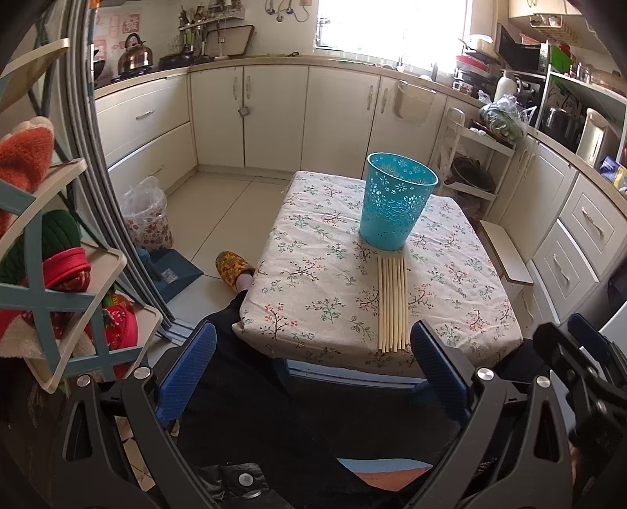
**Tell me if the spot at pixel (445, 260) is nearer to the camera than 33cm. Reply YES or NO.**
NO

**Next, the distance between the spot at pixel (474, 292) and the spot at pixel (128, 130). (Unit: cm)**
Somewhere around 140.3cm.

**distance from camera to the spot at pixel (474, 292)? (Unit: cm)**
38.7cm or so.

